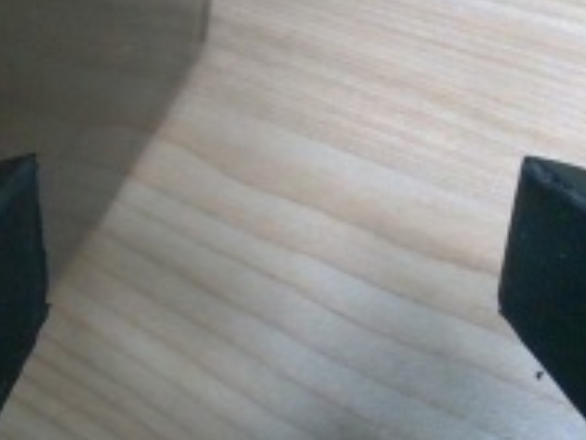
**What is the Euclidean distance between the spot at pixel (548, 174) and the spot at pixel (336, 171)? In centimeters, please. No need to be exact. Number only.**
7

**Estimate the true distance between the spot at pixel (112, 177) and the spot at pixel (418, 298). In centimeters, please. No need to be exact. Number only.**
7

**Is the spot at pixel (336, 171) nearer to the point the photo was taken from than the spot at pixel (437, 366)? Yes or no?**
no

**between the spot at pixel (548, 174) and the spot at pixel (112, 177) which is further from camera**
spot at pixel (112, 177)

